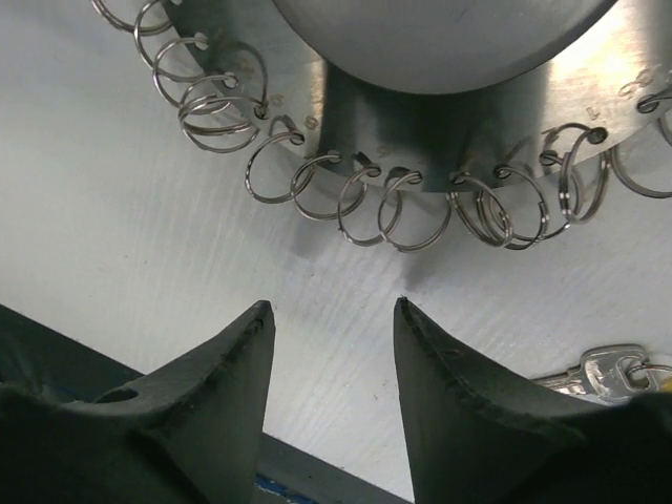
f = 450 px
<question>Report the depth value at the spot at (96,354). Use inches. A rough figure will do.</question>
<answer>It's 9 inches away.</answer>
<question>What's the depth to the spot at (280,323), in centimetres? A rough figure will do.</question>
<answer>Somewhere near 18 centimetres.</answer>
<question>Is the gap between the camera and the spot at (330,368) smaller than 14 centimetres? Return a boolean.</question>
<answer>false</answer>
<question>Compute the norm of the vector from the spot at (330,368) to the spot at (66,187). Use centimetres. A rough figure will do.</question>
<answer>approx 12 centimetres</answer>
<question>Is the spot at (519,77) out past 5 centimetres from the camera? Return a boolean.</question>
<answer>true</answer>
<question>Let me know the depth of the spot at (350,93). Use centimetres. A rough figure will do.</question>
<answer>12 centimetres from the camera.</answer>
